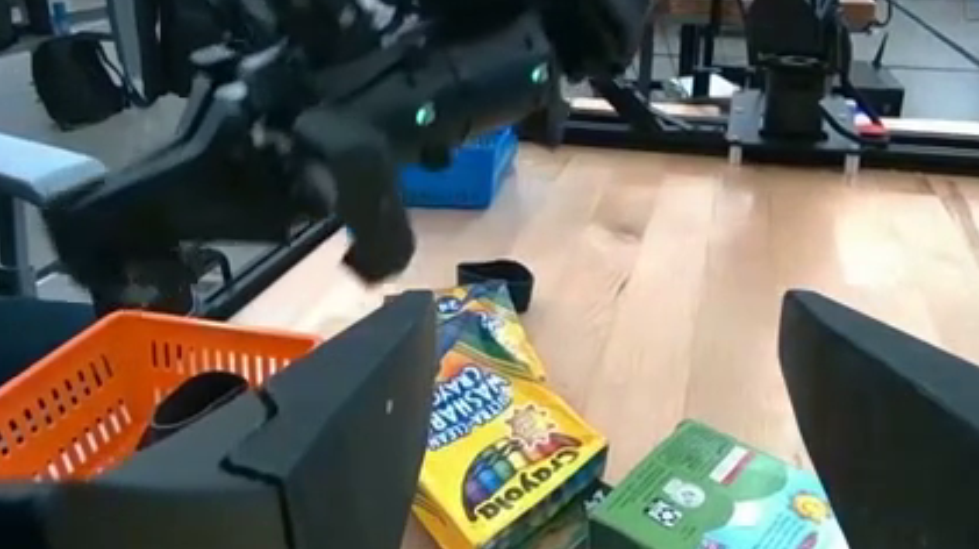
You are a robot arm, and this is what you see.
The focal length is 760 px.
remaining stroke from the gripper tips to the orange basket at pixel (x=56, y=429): 16 cm.
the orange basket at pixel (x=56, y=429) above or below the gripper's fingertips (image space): Below.
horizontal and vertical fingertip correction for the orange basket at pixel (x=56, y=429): Left 22 cm, down 15 cm.
